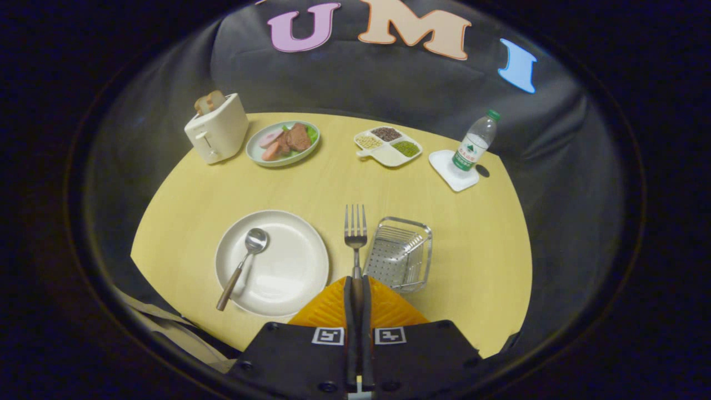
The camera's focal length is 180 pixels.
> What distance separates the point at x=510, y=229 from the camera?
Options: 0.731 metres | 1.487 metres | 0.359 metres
0.359 metres
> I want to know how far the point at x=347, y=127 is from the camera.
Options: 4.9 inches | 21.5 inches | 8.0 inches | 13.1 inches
21.5 inches
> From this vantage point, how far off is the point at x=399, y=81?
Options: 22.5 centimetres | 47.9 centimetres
47.9 centimetres
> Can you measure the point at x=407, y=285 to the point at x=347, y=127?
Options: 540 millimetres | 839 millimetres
540 millimetres
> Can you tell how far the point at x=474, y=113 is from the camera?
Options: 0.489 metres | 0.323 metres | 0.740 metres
0.489 metres
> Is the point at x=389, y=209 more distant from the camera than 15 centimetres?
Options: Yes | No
Yes
